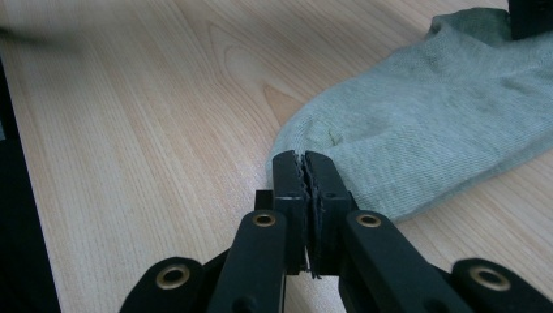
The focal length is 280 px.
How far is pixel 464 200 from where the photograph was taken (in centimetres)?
13.1

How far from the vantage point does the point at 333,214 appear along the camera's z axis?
76mm

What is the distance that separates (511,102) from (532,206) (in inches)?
1.94

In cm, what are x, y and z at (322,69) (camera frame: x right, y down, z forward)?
(2.9, -5.3, 17.5)

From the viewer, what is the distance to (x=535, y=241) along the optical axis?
0.398 ft

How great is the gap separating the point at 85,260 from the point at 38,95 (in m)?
0.110

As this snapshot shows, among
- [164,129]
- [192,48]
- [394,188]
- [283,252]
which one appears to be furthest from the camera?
[192,48]

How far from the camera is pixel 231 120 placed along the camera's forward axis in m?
0.156

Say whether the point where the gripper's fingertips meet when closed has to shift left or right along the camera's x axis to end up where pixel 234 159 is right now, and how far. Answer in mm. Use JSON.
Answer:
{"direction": "left", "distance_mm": 30}

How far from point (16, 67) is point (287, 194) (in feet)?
0.678

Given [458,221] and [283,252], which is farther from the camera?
[458,221]

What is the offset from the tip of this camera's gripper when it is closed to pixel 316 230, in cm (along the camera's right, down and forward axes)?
(0.3, 1.4, -3.2)

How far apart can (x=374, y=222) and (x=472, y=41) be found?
157 mm

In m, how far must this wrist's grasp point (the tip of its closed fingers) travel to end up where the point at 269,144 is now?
0.040

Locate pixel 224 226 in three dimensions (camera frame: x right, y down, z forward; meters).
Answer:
(-0.023, 0.031, 0.127)

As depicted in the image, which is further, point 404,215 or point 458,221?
point 458,221

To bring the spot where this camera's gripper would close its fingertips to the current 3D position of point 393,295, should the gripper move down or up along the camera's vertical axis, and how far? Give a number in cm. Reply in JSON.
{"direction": "down", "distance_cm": 1.7}

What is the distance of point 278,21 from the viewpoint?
0.653ft

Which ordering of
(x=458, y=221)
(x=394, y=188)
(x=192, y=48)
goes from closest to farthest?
(x=394, y=188)
(x=458, y=221)
(x=192, y=48)

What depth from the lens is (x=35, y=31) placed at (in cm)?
19.6

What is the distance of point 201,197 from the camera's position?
134 millimetres

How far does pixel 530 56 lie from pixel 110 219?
22.7cm

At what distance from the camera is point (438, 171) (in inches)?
4.06

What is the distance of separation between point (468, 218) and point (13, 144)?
0.237 m

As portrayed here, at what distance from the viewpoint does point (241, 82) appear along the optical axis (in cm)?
17.0

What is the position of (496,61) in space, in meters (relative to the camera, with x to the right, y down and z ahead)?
(0.122, -0.052, 0.156)

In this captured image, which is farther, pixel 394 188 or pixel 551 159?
pixel 551 159
